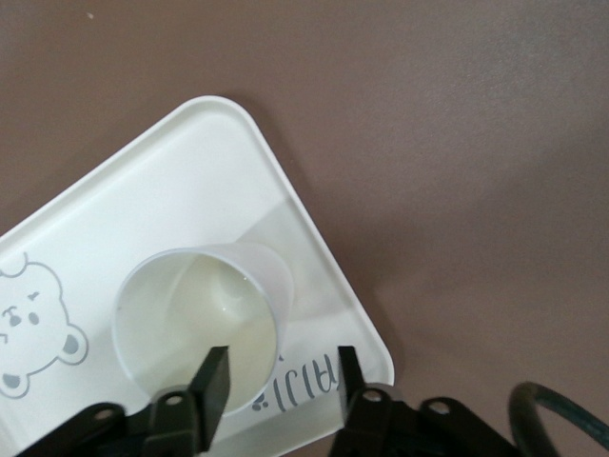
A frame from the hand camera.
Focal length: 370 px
Q: Say which is nearer to the lens: the spot at pixel (383, 90) or the spot at pixel (30, 106).
A: spot at pixel (383, 90)
Q: What is the direct line distance between the spot at pixel (101, 343) and the spot at pixel (331, 406) (inches)? Round it. Number only.
A: 7
Q: checking depth order, the spot at pixel (101, 343) or the spot at pixel (119, 335) nearer the camera?
A: spot at pixel (119, 335)
Q: The spot at pixel (345, 95) — depth (inches)? Round it. Number only.
A: 9
Q: How much distance separates the camera from the spot at pixel (331, 406) (inches)? Round it. Number only.
A: 10
